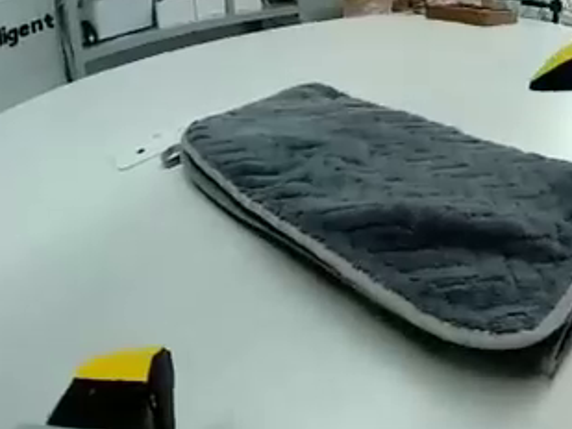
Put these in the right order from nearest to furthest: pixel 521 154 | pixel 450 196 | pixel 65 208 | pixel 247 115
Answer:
pixel 450 196, pixel 521 154, pixel 65 208, pixel 247 115

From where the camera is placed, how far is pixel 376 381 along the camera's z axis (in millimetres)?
156

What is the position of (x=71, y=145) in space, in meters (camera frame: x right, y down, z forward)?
(-0.279, -0.078, 0.440)

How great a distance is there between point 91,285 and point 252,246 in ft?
0.362

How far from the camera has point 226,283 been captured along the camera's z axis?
0.722 ft

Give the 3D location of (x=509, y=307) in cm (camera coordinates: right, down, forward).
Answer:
(9.2, 4.2, 14.2)

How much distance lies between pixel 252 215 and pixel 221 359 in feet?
0.339

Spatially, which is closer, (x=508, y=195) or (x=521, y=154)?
(x=508, y=195)

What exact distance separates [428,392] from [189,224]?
191mm

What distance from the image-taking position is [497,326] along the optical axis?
0.435ft

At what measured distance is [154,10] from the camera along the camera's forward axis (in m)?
2.028

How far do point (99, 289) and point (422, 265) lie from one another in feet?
0.625

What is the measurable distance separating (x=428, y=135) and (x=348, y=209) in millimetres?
134

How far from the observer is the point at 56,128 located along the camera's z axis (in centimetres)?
51.2

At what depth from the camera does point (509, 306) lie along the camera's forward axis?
0.472 ft

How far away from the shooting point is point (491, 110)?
0.408m

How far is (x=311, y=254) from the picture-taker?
0.206 m

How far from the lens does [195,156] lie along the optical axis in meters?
0.311

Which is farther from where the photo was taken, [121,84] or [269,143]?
[121,84]

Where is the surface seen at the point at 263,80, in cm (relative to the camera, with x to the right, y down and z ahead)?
(-4.0, -20.3, 58.0)

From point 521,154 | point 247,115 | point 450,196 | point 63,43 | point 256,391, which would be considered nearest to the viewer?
point 256,391

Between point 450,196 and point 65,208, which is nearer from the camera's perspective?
point 450,196
